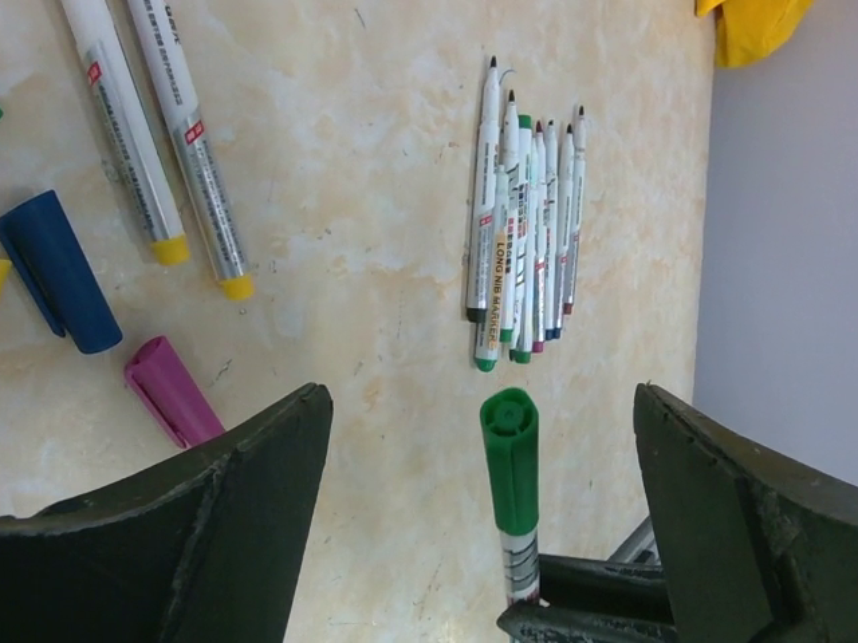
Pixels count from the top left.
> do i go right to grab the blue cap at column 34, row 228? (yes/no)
no
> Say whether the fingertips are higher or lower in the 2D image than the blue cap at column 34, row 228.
lower
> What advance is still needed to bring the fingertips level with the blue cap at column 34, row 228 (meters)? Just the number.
0.025
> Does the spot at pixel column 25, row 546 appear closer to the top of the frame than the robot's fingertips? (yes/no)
no
